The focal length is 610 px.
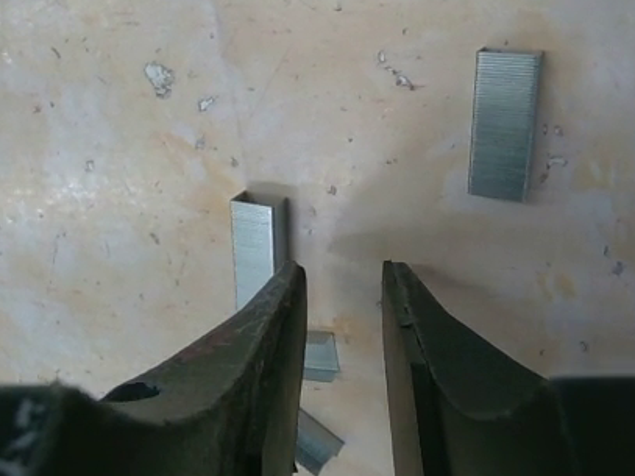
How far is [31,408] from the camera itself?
1.38 inches

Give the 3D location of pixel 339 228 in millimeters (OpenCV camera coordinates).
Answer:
(6, -3, 158)

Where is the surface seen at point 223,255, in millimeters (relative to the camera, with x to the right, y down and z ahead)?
(-26, 5, 176)

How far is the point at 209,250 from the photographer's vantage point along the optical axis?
17.8 cm

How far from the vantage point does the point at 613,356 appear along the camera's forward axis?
0.465 feet

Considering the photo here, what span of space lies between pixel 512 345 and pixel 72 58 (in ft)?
0.46

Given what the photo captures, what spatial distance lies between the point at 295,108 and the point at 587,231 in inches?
2.91

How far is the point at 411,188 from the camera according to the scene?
0.476 ft

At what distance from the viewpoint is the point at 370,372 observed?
0.17 meters

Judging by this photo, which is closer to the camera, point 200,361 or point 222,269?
point 200,361

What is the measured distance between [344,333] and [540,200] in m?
0.07

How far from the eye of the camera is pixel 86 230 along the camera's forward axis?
0.637 feet

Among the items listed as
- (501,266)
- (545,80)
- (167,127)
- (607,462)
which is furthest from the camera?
(167,127)

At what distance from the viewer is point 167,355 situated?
0.20 meters

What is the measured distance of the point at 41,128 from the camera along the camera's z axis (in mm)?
185

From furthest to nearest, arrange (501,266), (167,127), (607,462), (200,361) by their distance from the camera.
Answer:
1. (167,127)
2. (501,266)
3. (200,361)
4. (607,462)

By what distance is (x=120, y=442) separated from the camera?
0.142 ft

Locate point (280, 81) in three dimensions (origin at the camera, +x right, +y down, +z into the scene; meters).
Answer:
(-0.009, -0.038, 0.148)

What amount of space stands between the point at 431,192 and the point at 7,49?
0.13 m

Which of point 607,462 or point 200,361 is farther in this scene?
point 200,361

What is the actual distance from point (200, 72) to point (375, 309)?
76 millimetres

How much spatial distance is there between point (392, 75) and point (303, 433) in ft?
0.37

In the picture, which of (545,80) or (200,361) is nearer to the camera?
(200,361)
